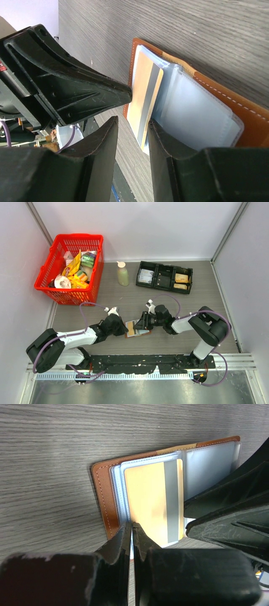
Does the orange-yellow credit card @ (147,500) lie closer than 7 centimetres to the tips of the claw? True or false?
true
